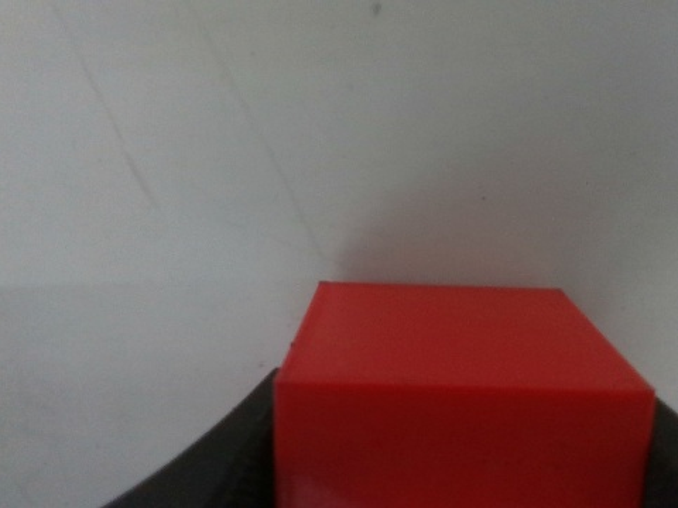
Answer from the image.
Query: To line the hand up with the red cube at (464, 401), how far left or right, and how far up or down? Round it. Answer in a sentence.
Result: Shift it 0cm to the right and 2cm up.
